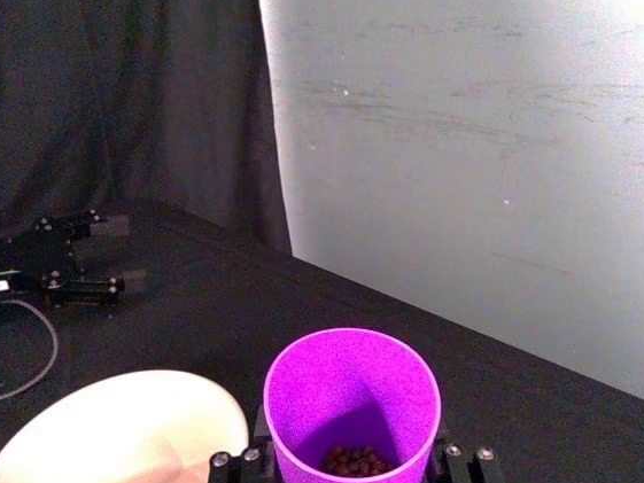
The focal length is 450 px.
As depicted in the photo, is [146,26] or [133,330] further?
[146,26]

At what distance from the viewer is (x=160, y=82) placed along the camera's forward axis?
0.834 m

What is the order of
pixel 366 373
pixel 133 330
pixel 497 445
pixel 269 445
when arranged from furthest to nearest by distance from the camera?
pixel 133 330, pixel 497 445, pixel 366 373, pixel 269 445

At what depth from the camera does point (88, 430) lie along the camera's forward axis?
0.280 metres

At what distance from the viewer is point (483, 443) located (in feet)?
1.105

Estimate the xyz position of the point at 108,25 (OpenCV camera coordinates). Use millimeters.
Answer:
(-359, -363, 758)

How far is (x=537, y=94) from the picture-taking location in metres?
0.624

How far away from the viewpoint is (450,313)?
838 millimetres

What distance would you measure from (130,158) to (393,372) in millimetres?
833

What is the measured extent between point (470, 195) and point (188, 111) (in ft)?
1.790

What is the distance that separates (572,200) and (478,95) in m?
0.204

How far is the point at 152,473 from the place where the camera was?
0.297 m

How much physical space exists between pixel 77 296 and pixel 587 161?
0.627 m

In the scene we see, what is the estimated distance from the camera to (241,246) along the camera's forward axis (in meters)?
0.656

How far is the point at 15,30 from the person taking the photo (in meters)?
0.676

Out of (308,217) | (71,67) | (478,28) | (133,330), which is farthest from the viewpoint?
(308,217)

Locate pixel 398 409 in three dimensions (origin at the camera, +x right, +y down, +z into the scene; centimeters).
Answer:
(2.7, 5.9, 15.8)

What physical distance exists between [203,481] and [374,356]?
8.01 inches

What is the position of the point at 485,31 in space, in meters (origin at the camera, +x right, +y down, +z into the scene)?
(0.231, -0.297, 0.646)

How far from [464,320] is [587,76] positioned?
1.434 feet

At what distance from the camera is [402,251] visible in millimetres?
866

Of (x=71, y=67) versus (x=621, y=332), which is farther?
(x=71, y=67)

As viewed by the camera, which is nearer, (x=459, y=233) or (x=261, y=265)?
(x=261, y=265)
